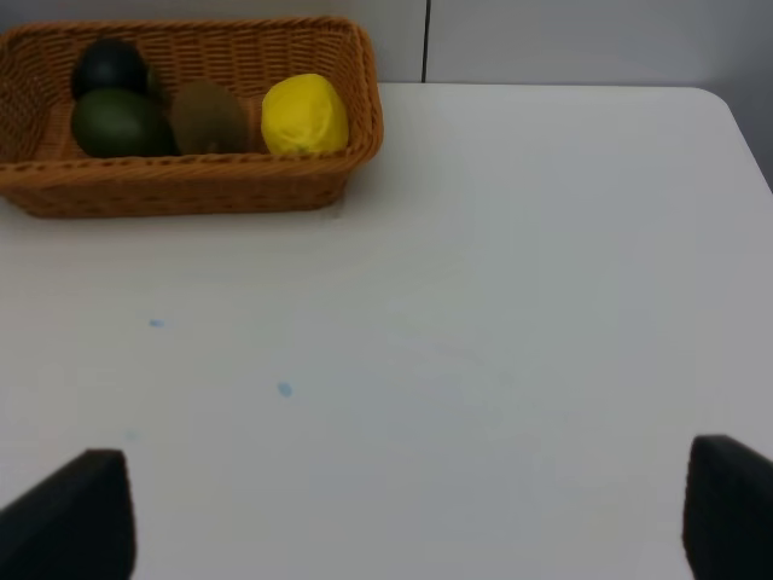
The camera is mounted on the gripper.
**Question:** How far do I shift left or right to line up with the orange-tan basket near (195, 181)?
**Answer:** left by 0.119m

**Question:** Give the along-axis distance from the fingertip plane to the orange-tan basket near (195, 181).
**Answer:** 0.338m

